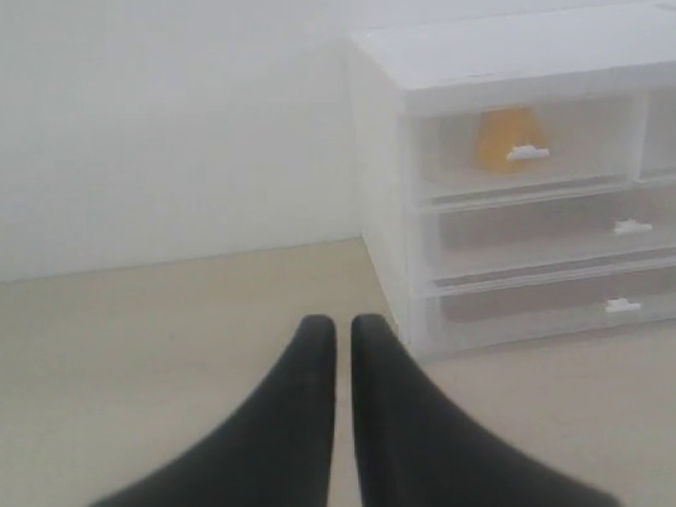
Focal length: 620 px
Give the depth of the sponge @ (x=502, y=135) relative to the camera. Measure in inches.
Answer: approx. 17.6 in
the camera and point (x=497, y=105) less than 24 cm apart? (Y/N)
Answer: N
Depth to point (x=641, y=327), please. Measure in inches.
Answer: approx. 21.3 in
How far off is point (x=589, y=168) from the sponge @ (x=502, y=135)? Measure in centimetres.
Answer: approx. 7.4 cm
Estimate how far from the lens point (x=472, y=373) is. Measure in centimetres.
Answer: approx. 50.9 cm
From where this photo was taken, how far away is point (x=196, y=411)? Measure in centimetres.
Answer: approx. 50.0 cm
